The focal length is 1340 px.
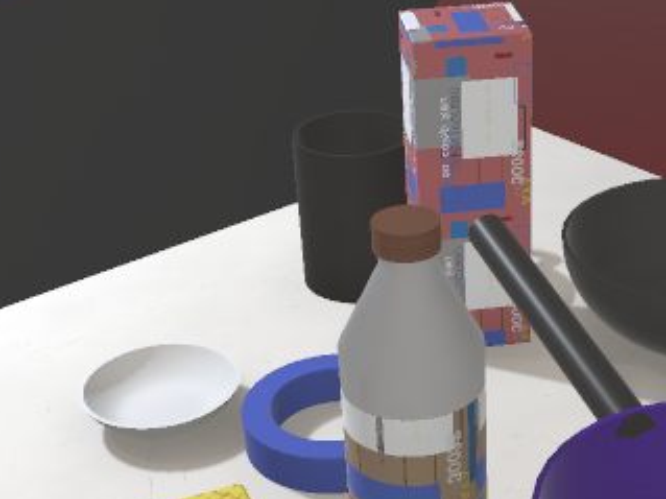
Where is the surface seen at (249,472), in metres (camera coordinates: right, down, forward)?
(-0.047, 0.126, 0.754)

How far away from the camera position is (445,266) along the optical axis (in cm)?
82.8

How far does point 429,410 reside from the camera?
57.7 centimetres

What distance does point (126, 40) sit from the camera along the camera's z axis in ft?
3.55

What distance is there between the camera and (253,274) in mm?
969

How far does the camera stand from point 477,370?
585 mm

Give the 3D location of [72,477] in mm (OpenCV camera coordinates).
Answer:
(-147, 129, 763)

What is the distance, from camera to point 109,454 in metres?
0.78

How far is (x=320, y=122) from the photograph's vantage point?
36.92 inches

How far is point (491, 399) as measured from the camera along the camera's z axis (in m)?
0.80

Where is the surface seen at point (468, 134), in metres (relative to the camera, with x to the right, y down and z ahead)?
(0.080, -0.068, 0.790)

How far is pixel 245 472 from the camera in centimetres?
75.4
